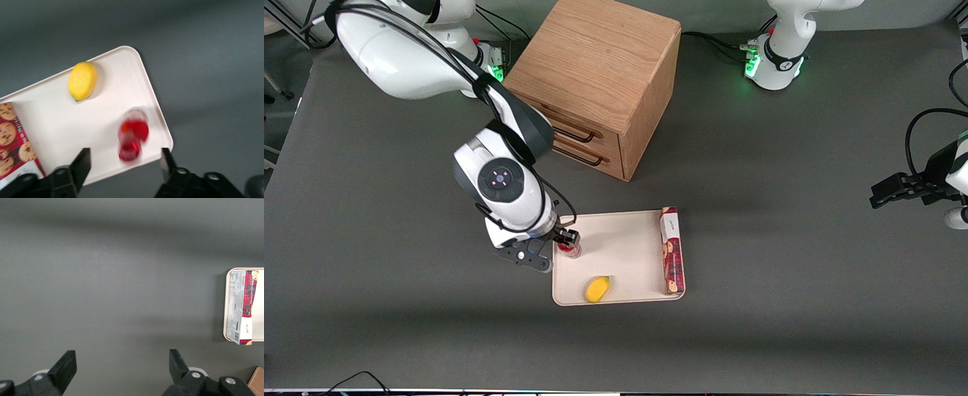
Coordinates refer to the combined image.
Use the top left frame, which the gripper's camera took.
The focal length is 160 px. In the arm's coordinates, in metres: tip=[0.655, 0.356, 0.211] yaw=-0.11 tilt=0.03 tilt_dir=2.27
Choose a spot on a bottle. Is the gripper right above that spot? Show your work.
Bottle: pixel (132, 140)
Where the gripper would land: (130, 120)
Offset right in the picture ≈ 0.005 m
Offset up in the picture ≈ -0.011 m
Picture right, in the arm's axes = (cos(yaw), sin(yaw)) = (cos(-0.11), sin(-0.11)) = (0.994, -0.110)
Picture up, in the arm's axes = (-sin(yaw), cos(yaw)) = (0.110, 0.994)
Move = offset right × picture right + offset up × picture up = 0.005 × (0.994, -0.110) + (-0.011) × (0.110, 0.994) = (0.004, -0.011) m
New position = tip + move = (0.655, 0.356) + (0.004, -0.011) = (0.659, 0.345) m
Length of the move = √(0.004² + (-0.011)²) = 0.012 m
Lined up (within 0.02 m)? 0.012 < 0.02, so yes
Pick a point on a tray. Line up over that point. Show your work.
Tray: pixel (54, 132)
Where the gripper would land: (130, 120)
Offset right in the picture ≈ -0.182 m
Offset up in the picture ≈ -0.043 m
Picture right, in the arm's axes = (cos(yaw), sin(yaw)) = (cos(-0.11), sin(-0.11)) = (0.994, -0.110)
Picture up, in the arm's axes = (-sin(yaw), cos(yaw)) = (0.110, 0.994)
Move = offset right × picture right + offset up × picture up = -0.182 × (0.994, -0.110) + (-0.043) × (0.110, 0.994) = (-0.186, -0.023) m
New position = tip + move = (0.655, 0.356) + (-0.186, -0.023) = (0.469, 0.333) m
Length of the move = √((-0.186)² + (-0.023)²) = 0.187 m
Lined up already (within 0.02 m)? 0.187 ≥ 0.02, so no
